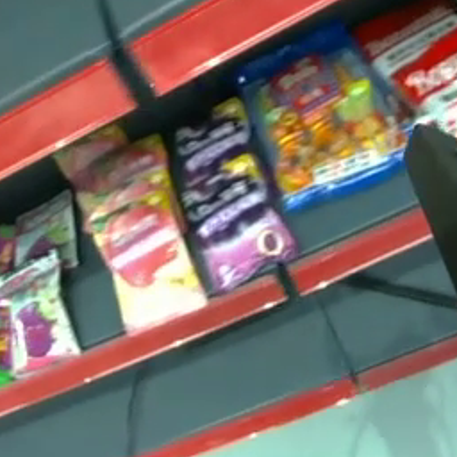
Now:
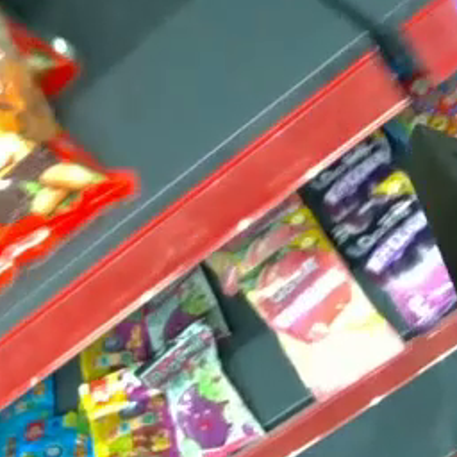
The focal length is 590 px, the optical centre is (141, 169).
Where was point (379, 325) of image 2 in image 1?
[191, 282]
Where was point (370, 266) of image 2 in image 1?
[200, 232]
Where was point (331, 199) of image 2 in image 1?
[190, 166]
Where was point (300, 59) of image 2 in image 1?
[59, 54]
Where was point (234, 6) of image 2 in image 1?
out of view
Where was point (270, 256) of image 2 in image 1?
[123, 206]
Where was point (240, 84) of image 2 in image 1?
[16, 64]
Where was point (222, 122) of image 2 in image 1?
out of view
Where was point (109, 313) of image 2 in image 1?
out of view
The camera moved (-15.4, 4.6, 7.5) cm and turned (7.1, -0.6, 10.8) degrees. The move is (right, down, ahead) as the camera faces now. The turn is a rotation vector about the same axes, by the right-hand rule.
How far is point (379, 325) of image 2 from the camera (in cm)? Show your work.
Same point in image 1: (191, 282)
Lens distortion: small
Corrected for the turn = (191, 282) rotated by (-7.1, 0.6, -10.8) degrees = (227, 347)
Shift in x = 227 - 379 = -152 px
Pixels from centre = 227 - 141 = 86 px
Depth = (focal length · move right - pixels from centre · move ahead) / shift = (590 · (-15.4) - 86 · 7.5) / (-152) = (-9086 - 645) / (-152) = -9731 / (-152) = 64.0 cm
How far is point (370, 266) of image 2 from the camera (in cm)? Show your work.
Same point in image 1: (200, 232)
Lens distortion: small
Corrected for the turn = (200, 232) rotated by (-7.1, 0.6, -10.8) degrees = (225, 294)
Shift in x = 225 - 370 = -145 px
Pixels from centre = 225 - 141 = 84 px
Depth = (focal length · move right - pixels from centre · move ahead) / shift = (590 · (-15.4) - 84 · 7.5) / (-145) = (-9086 - 630) / (-145) = -9716 / (-145) = 67.0 cm
